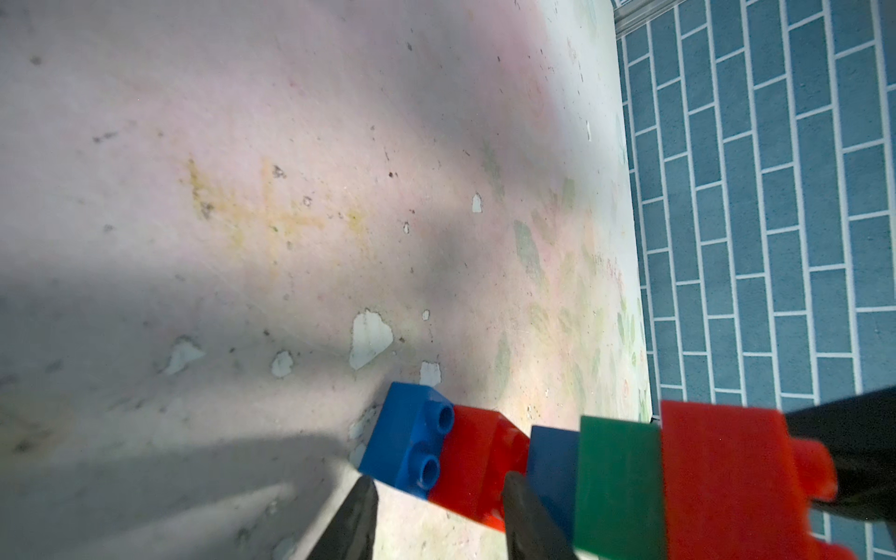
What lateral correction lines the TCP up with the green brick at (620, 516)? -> Right: 0.044 m.
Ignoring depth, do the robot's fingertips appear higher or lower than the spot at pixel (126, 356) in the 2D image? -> Lower.
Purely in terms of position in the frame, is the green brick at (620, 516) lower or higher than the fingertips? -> Lower.
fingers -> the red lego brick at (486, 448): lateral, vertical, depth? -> Right: 0.015 m; up: 0.005 m; forward: 0.005 m.
